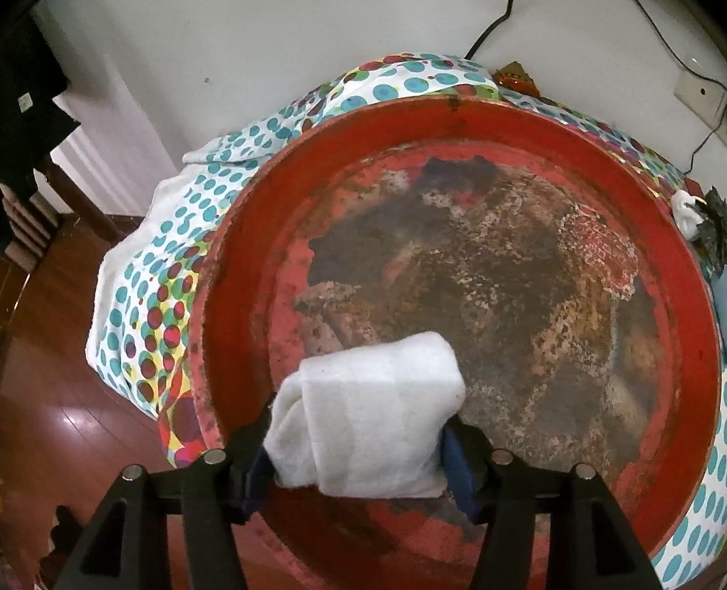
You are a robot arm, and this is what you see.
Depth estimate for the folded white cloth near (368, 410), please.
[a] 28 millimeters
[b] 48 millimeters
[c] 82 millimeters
[c]

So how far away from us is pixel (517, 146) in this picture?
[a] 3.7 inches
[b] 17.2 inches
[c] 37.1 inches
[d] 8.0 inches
[d]

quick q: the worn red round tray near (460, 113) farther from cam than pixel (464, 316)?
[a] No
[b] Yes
[b]

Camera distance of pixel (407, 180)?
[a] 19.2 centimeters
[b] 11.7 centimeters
[a]

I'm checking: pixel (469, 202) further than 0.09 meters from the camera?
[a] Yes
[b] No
[a]

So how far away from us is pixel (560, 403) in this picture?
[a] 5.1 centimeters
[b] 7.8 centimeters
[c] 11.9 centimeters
[c]

